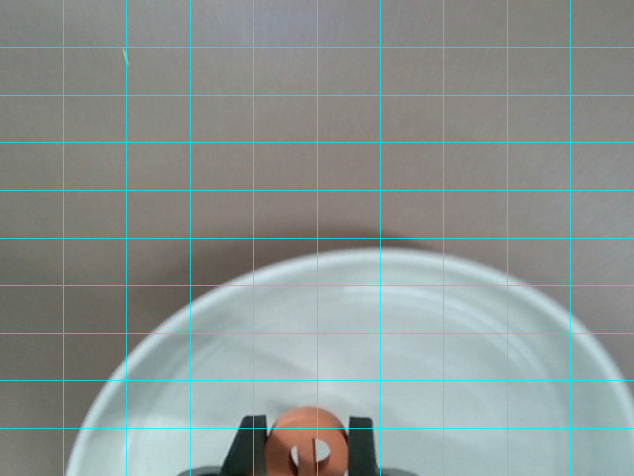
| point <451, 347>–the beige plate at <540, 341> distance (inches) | 1.2 |
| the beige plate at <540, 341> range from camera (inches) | 6.6 |
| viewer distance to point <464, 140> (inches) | 6.7 |
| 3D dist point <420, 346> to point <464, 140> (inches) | 2.8 |
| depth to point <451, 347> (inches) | 6.9 |
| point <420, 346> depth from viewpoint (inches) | 6.9 |
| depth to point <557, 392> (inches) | 6.8 |
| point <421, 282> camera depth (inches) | 6.5 |
